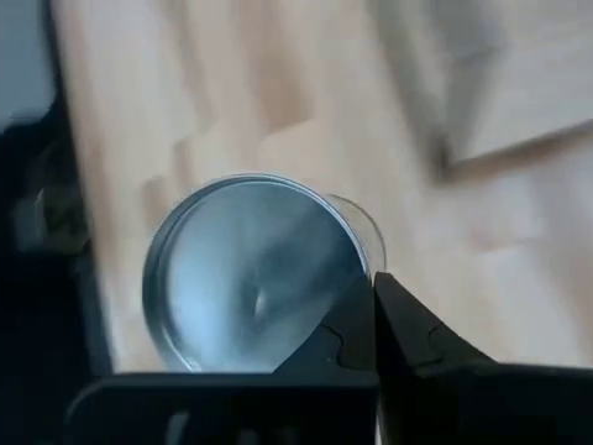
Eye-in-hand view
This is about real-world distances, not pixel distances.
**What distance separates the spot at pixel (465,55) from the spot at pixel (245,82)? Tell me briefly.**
Straight line: 19.2 centimeters.

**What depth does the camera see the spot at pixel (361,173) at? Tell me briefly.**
Maybe 31.9 centimeters.

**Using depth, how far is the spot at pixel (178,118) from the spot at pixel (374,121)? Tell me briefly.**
Roughly 18.6 centimeters in a straight line.

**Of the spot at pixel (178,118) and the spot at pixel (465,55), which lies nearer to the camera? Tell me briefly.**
Looks like the spot at pixel (465,55).

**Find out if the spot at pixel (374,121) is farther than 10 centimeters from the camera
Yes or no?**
Yes

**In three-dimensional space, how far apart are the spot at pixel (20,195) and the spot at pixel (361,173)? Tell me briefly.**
Approximately 35.9 centimeters.

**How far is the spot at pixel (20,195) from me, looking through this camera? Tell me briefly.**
Roughly 43.7 centimeters.

